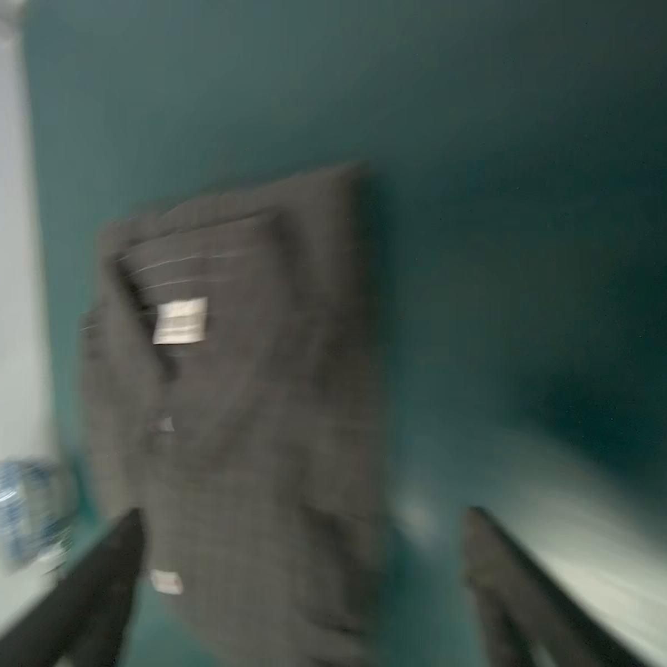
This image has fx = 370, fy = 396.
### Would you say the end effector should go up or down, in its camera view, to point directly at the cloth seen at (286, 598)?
down

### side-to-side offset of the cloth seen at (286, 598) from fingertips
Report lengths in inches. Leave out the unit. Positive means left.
0.3

